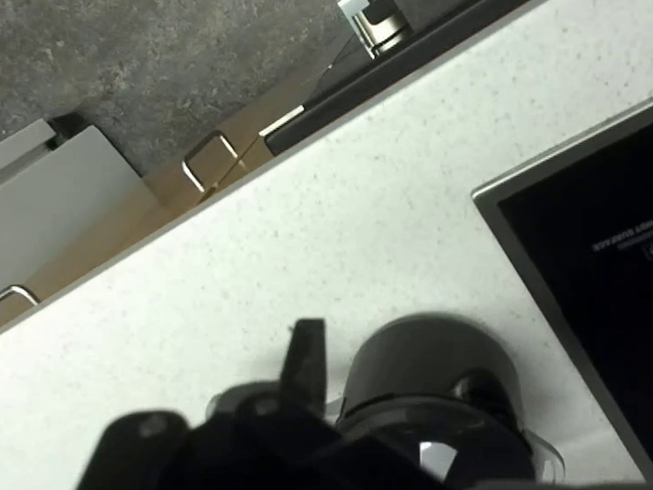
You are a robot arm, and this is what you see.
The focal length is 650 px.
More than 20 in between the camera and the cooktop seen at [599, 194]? No.
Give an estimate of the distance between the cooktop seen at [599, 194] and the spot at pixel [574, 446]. About 190 mm.
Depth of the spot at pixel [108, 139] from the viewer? About 1418 mm.
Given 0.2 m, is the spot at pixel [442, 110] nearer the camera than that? No.
